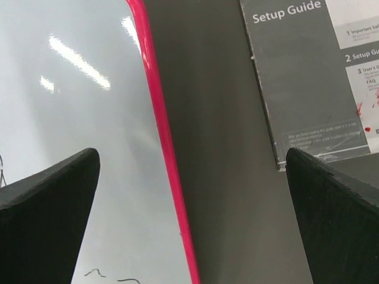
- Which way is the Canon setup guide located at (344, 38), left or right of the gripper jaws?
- Right, as far as I can tell.
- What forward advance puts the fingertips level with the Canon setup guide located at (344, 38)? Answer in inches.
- Roughly 7.1 inches.
